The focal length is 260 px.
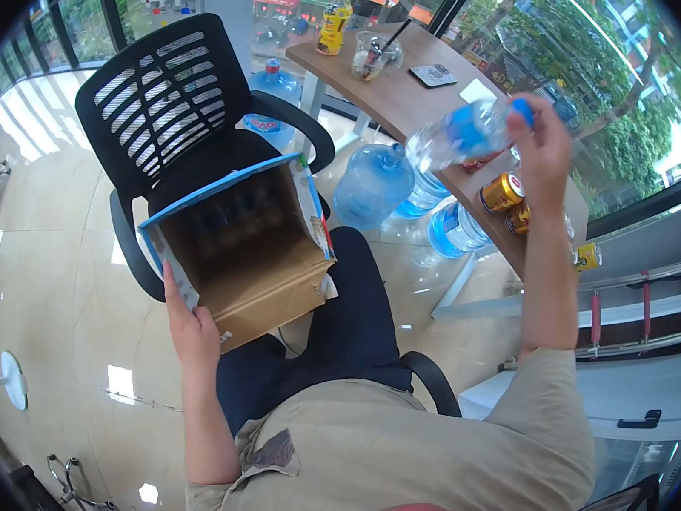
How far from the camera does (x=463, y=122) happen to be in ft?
0.754

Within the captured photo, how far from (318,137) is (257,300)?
0.478m

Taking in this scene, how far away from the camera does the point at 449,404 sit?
0.476 meters

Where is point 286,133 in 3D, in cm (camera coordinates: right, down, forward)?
(-24.8, -55.7, 108.7)

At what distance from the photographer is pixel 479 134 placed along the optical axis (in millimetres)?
222

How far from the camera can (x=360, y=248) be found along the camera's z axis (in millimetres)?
665

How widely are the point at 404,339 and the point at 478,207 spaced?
87.8 cm

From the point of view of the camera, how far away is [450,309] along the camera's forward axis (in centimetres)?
120.8

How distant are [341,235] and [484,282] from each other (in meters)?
1.272

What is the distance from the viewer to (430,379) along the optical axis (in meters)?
0.487

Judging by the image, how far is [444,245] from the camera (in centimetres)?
123.1

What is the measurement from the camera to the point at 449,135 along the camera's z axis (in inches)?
9.88

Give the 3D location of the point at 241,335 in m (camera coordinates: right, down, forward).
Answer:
(-0.162, 0.129, 0.391)

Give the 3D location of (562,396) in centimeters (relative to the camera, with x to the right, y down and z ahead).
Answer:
(27.0, 17.1, 19.3)

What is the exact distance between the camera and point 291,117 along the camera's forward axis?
2.096ft

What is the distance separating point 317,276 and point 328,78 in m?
0.434

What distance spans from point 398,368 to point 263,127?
41.72 inches

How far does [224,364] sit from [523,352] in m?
0.579
